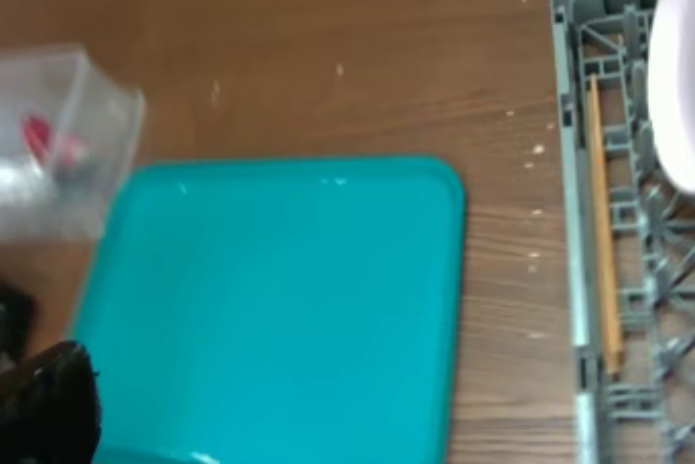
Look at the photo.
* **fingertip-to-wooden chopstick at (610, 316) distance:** 44.3 cm
